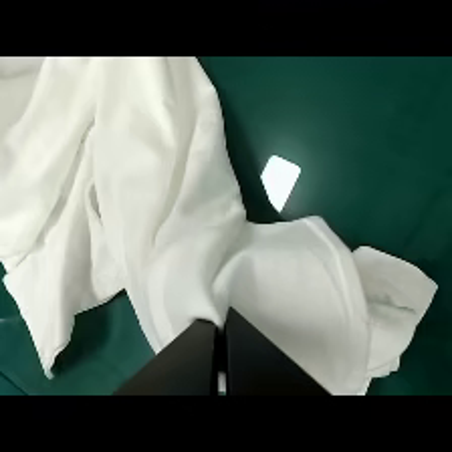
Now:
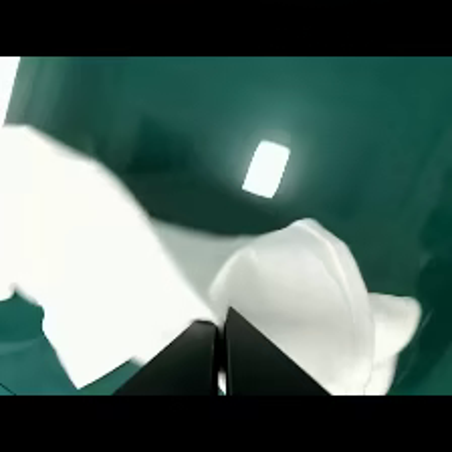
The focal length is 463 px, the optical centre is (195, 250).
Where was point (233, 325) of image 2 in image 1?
on the gripper
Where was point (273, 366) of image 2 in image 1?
on the gripper
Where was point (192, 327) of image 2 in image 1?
on the gripper
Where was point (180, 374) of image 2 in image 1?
on the gripper
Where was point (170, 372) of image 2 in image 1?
on the gripper
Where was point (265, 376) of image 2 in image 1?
on the gripper
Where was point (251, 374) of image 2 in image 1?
on the gripper
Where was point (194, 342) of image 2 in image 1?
on the gripper
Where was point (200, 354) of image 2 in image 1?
on the gripper
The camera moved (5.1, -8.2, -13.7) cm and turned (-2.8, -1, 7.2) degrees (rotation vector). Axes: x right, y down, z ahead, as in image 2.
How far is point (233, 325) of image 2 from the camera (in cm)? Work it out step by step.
Same point in image 1: it moves with the camera, so can't triangulate
Estimated depth ≈ 14.6 cm
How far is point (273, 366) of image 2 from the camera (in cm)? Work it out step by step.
Same point in image 1: it moves with the camera, so can't triangulate
Estimated depth ≈ 11.7 cm
